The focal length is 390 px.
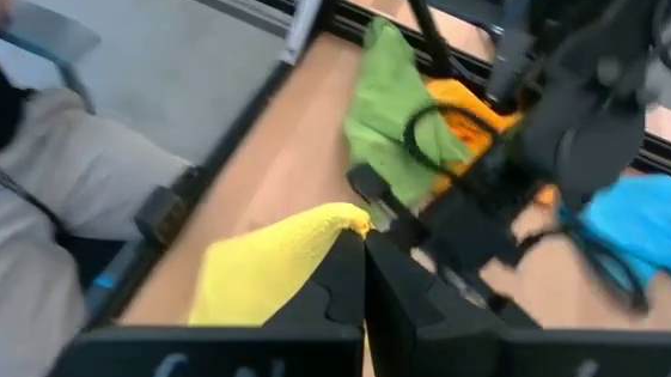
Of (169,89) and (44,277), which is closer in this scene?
(44,277)

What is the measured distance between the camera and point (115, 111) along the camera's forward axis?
1.45 m

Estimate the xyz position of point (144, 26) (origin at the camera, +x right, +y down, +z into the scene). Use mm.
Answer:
(-851, -717, 1693)

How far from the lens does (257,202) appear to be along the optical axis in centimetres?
47.3

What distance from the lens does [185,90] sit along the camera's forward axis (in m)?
1.56

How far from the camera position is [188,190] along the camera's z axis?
43.5 cm

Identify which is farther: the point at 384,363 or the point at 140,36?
the point at 140,36

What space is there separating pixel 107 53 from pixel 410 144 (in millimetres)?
1588

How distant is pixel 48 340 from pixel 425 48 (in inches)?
29.65

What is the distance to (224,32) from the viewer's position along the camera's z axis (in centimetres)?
176.6

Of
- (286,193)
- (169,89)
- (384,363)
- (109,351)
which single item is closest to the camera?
(109,351)

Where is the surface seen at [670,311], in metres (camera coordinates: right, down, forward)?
(0.434, 0.160, 0.507)

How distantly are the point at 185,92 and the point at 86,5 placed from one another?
68.2cm

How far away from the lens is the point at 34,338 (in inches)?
22.23

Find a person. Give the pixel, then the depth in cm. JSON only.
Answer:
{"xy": [12, 189], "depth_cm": 61.5}

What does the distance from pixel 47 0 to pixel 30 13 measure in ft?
4.33

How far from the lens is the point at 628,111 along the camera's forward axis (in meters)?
0.23

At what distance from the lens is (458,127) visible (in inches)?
22.60
